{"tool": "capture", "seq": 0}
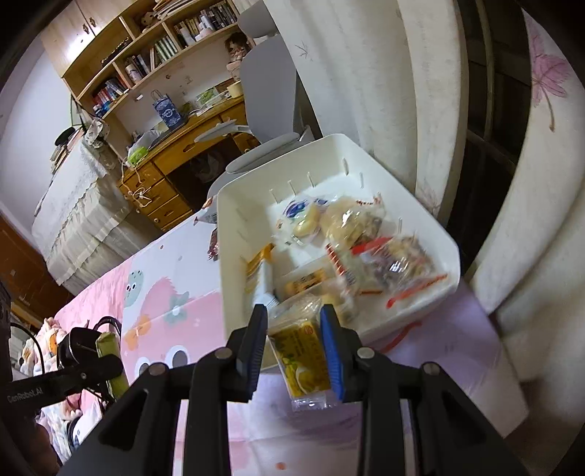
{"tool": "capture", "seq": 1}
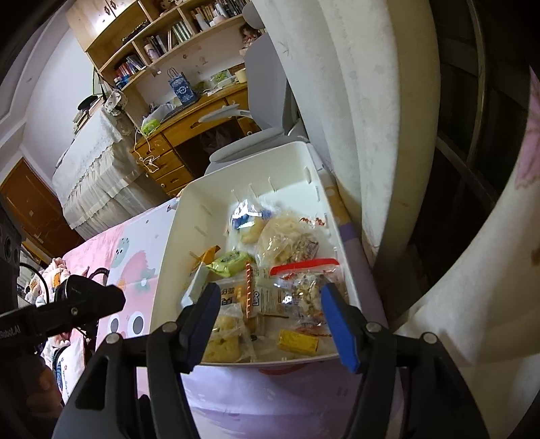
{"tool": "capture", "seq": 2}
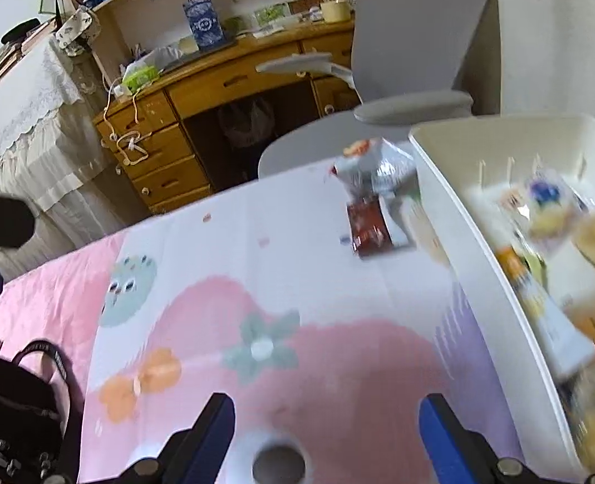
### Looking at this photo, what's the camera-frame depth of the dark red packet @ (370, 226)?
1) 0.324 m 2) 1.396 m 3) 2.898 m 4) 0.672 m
1

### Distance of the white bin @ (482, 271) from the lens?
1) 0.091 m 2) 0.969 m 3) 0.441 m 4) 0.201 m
4

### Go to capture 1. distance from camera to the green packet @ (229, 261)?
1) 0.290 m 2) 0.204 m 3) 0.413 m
1

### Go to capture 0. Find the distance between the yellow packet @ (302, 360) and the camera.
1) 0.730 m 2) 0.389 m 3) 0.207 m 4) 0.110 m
4

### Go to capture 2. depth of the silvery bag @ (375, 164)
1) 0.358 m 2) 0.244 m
1

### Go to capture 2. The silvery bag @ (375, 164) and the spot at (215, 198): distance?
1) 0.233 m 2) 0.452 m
1

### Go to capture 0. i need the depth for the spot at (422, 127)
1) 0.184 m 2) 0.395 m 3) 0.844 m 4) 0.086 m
1

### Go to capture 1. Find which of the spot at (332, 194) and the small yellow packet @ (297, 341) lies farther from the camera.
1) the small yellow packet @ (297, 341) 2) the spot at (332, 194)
2

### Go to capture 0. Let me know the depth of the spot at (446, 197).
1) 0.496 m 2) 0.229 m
2

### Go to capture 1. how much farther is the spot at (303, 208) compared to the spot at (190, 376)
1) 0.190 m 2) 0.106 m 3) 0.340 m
2

